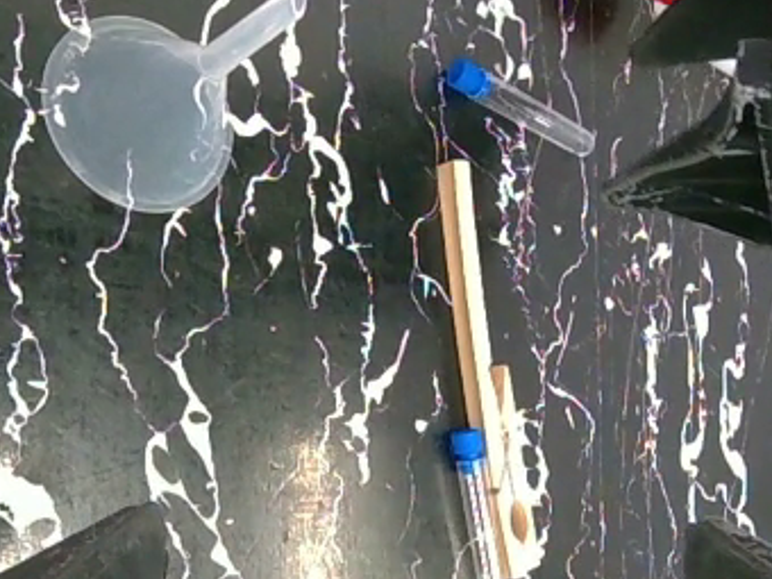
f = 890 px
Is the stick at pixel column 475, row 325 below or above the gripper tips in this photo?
Above
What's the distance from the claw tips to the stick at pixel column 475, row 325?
Approximately 226 mm
